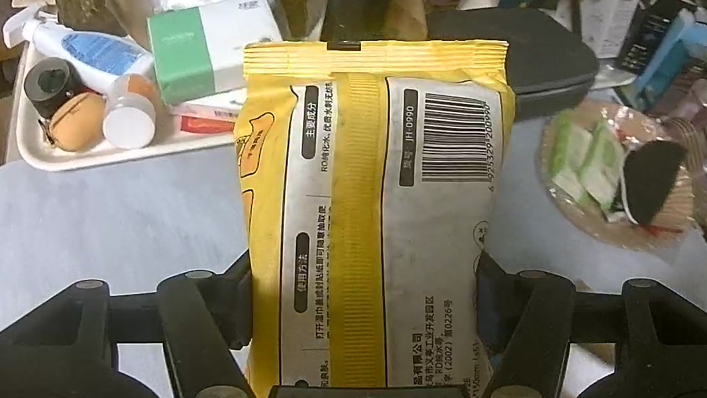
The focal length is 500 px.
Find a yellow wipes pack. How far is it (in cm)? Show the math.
Location: (372, 199)
Endpoints: (244, 220), (487, 219)
Apparent size = √((487 - 244)² + (220 - 219)²) = 243 px
Physical size ≈ 6.3 cm
Depth = focal length · physical size / apparent size = 500 · 6.3 / 243 = 13.0 cm
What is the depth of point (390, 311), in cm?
11.6
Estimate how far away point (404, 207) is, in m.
0.123
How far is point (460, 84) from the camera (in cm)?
13.9
